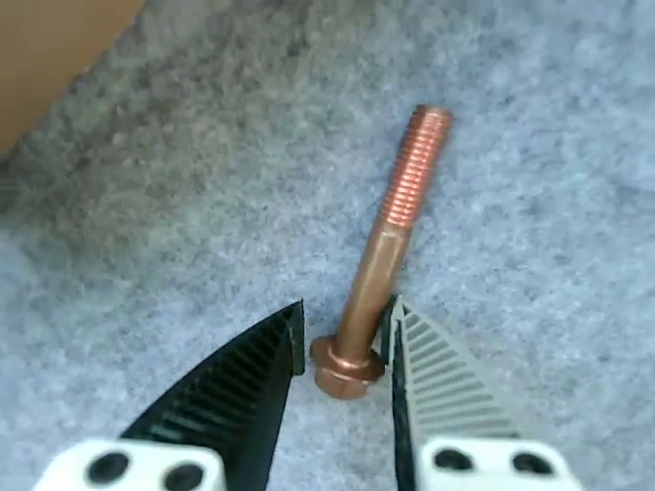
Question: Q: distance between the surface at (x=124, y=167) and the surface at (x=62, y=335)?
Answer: around 53 millimeters

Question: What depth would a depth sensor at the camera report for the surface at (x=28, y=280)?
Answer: around 122 millimeters

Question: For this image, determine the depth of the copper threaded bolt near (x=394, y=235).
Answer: around 108 millimeters

